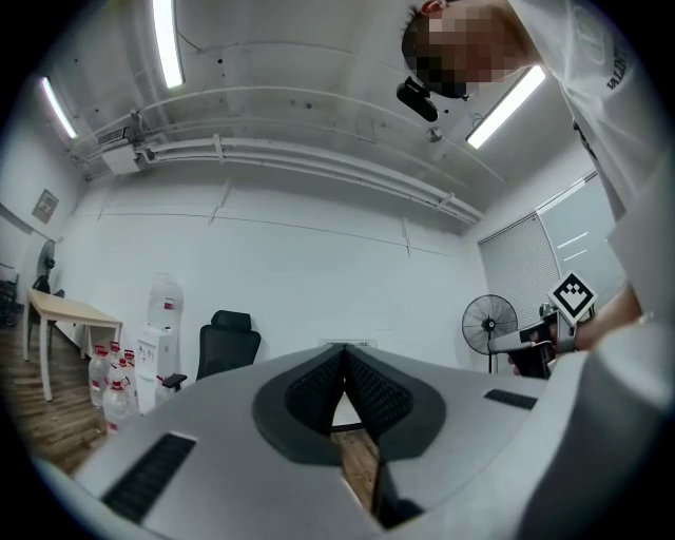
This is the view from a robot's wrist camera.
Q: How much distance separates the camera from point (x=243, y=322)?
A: 3.9 ft
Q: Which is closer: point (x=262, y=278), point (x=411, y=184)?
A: point (x=262, y=278)
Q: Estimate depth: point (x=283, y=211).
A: 5.7 ft
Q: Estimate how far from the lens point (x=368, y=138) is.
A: 5.4 ft
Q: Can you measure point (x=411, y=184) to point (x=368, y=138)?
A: 2.6 ft
